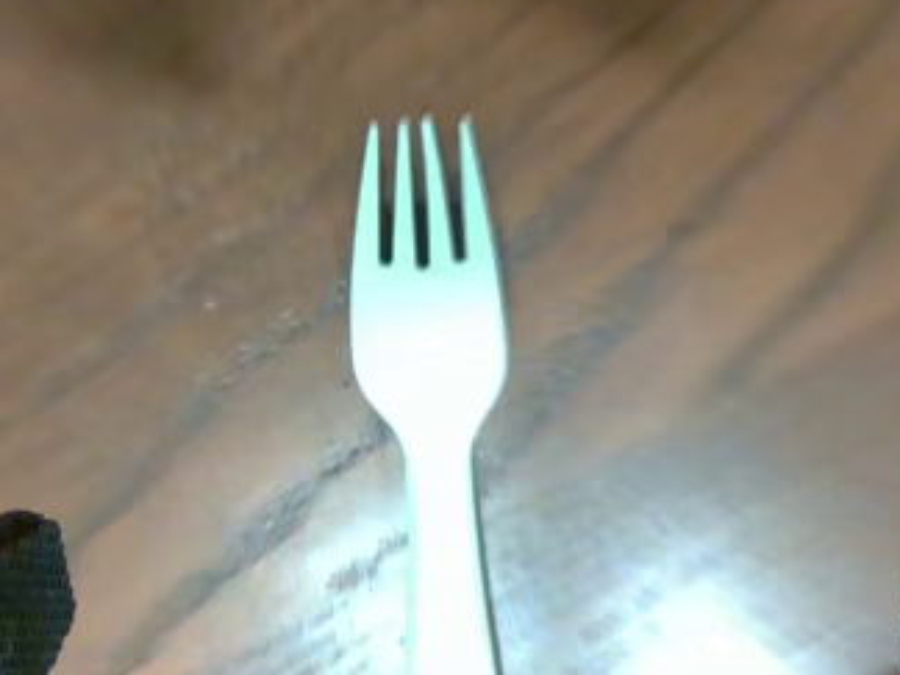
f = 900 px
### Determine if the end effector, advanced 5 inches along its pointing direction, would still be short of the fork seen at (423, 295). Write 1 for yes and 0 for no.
0

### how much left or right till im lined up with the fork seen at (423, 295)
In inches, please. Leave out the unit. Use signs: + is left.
0.4

